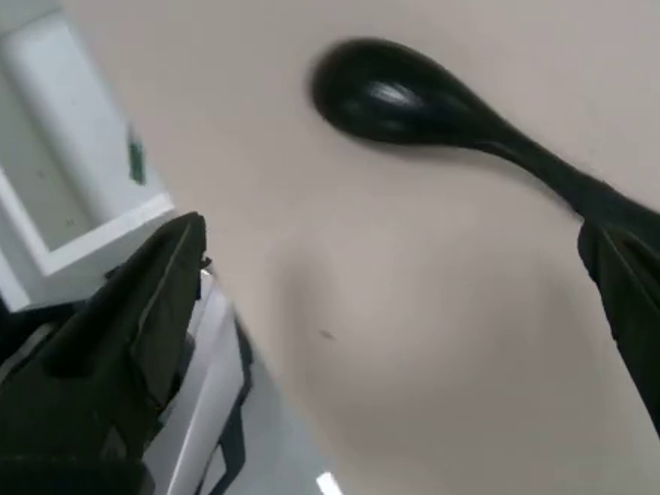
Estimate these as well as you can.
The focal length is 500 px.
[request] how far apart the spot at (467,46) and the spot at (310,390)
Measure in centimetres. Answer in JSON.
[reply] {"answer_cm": 18.0}
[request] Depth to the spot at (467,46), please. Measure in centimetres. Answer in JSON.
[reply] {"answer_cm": 23.8}
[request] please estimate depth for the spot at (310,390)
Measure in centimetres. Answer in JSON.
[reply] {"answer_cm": 22.1}
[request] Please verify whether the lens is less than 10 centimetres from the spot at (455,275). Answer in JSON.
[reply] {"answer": false}
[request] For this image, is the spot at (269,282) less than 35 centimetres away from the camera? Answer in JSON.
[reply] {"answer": true}
